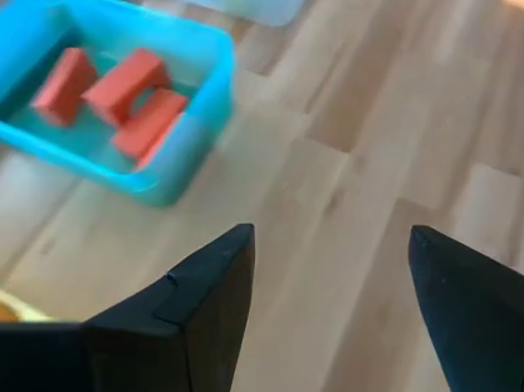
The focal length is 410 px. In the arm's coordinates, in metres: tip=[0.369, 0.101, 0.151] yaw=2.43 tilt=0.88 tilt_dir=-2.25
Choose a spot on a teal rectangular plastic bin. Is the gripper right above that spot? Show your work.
Teal rectangular plastic bin: pixel (57, 18)
Going straight down, the gripper lands at: (332, 338)
Gap right in the image ≈ -0.223 m
Gap up in the image ≈ 0.249 m
Image right, in the arm's axes = (cos(yaw), sin(yaw)) = (cos(2.43), sin(2.43)) = (-0.757, 0.653)
Image up, in the arm's axes = (-sin(yaw), cos(yaw)) = (-0.653, -0.757)
Move = gap right × image right + gap up × image up = -0.223 × (-0.757, 0.653) + 0.249 × (-0.653, -0.757) = (0.006, -0.334) m
New position = tip + move = (0.369, 0.101) + (0.006, -0.334) = (0.375, -0.233) m
Length of the move = √(0.006² + (-0.334)²) = 0.334 m
Lined up (within 0.02 m)? 0.334 ≥ 0.02, so no
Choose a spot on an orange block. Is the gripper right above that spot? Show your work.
Orange block: pixel (70, 78)
Going straight down, the gripper lands at: (332, 338)
Gap right in the image ≈ -0.201 m
Gap up in the image ≈ 0.192 m
Image right, in the arm's axes = (cos(yaw), sin(yaw)) = (cos(2.43), sin(2.43)) = (-0.757, 0.653)
Image up, in the arm's axes = (-sin(yaw), cos(yaw)) = (-0.653, -0.757)
Move = gap right × image right + gap up × image up = -0.201 × (-0.757, 0.653) + 0.192 × (-0.653, -0.757) = (0.027, -0.277) m
New position = tip + move = (0.369, 0.101) + (0.027, -0.277) = (0.396, -0.176) m
Length of the move = √(0.027² + (-0.277)²) = 0.278 m
Lined up (within 0.02 m)? 0.278 ≥ 0.02, so no
